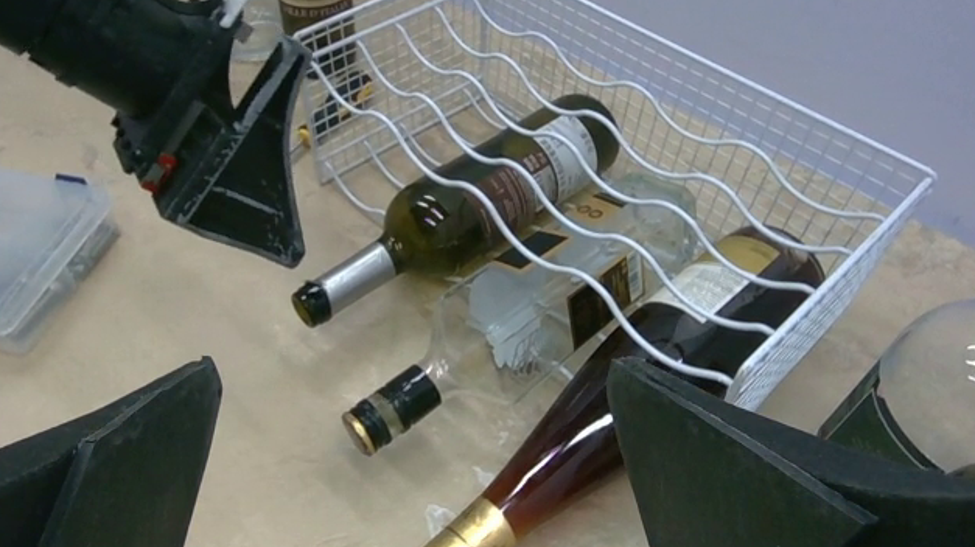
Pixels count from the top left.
Sliding the black cap @ [313, 310] straight sideways in the image until it meets the wine bottle @ [520, 317], which direction would it travel: left or right? -> right
If a robot told to pick up whichever of the wine bottle @ [520, 317] or the black cap @ [313, 310] is on the right grabbed the wrong one, which did it grab? -> the black cap
